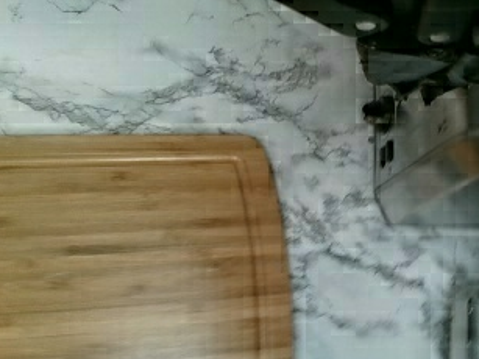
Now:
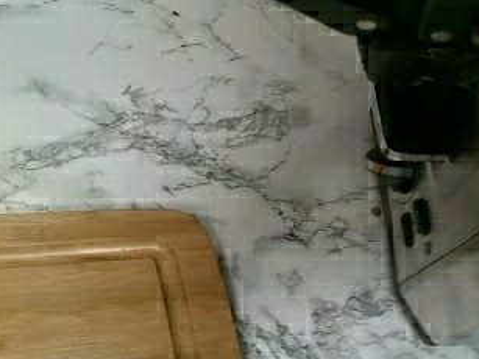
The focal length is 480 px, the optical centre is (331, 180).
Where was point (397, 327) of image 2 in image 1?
[374, 213]
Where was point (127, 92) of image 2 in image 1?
[212, 52]
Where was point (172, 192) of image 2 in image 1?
[242, 122]
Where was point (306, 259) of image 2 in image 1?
[322, 169]
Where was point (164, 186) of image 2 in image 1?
[237, 118]
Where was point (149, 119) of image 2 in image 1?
[226, 71]
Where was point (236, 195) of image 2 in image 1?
[281, 126]
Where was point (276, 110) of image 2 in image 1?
[309, 65]
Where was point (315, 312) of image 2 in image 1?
[325, 202]
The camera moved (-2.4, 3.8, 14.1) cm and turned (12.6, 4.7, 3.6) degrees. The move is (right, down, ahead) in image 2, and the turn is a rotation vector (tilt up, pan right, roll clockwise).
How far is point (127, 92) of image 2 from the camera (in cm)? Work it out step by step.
In image 1: (212, 52)
Lens distortion: small
With the camera's turn undone = (212, 52) rotated by (-12.6, -4.7, -3.6) degrees = (169, 168)
Parallax in y = 168 - 92 = 76 px
Pixels from centre = 168 - 180 = -12 px
Depth = (focal length × move down - pixels from centre × move ahead) / parallax = (480 × 3.8 - (-12) × 14.1) / 76 = (1824 - (-169.2)) / 76 = 1993.2 / 76 = 26.2 cm
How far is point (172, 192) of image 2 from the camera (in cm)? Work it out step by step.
In image 1: (242, 122)
Lens distortion: small
With the camera's turn undone = (242, 122) rotated by (-12.6, -4.7, -3.6) degrees = (200, 235)
Parallax in y = 235 - 192 = 43 px
Pixels from centre = 235 - 180 = 55 px
Depth = (focal length × move down - pixels from centre × move ahead) / parallax = (480 × 3.8 - 55 × 14.1) / 43 = (1824 - 775.5) / 43 = 1048.5 / 43 = 24.4 cm
